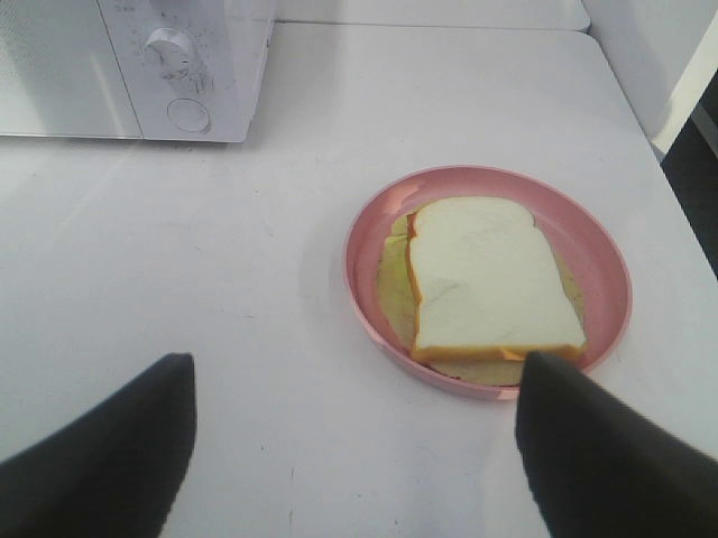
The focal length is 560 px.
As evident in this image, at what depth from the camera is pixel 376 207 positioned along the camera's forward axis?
459 millimetres

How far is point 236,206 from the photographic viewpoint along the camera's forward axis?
0.490 metres

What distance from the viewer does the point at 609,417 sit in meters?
0.090

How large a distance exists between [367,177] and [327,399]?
22.1cm

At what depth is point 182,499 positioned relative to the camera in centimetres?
33.5

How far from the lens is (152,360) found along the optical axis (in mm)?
393

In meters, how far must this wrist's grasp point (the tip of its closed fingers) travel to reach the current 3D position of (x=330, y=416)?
0.262

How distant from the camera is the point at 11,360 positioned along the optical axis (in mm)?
390

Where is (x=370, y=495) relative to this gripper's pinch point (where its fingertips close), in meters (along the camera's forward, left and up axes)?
(0.218, -0.007, -0.118)

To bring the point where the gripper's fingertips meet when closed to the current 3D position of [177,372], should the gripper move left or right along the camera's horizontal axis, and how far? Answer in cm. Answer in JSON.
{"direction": "left", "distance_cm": 3.4}

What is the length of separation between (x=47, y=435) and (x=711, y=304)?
0.483 meters

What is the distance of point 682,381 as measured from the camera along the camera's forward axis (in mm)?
395

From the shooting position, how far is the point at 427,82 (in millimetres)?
621

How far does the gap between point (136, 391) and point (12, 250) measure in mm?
429

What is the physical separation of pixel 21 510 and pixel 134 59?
45.1cm

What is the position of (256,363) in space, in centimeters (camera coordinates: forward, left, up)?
(39.3, 7.2, -8.2)

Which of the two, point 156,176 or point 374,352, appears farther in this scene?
point 156,176

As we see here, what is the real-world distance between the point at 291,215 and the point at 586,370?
261 millimetres

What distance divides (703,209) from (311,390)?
5.212ft

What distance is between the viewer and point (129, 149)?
1.751 feet

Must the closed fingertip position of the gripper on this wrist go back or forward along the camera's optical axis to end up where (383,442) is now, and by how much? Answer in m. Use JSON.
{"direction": "forward", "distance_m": 0.239}

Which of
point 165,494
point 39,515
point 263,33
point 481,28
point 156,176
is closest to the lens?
point 39,515

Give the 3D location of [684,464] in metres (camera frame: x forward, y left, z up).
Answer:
(0.077, -0.044, -0.030)

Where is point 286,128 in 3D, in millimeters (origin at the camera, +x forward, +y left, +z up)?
(561, 72, 119)

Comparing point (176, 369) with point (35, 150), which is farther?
point (35, 150)

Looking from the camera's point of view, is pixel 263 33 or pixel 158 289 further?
pixel 263 33

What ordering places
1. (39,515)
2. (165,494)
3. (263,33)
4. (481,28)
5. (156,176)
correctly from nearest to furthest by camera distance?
(39,515)
(165,494)
(156,176)
(263,33)
(481,28)
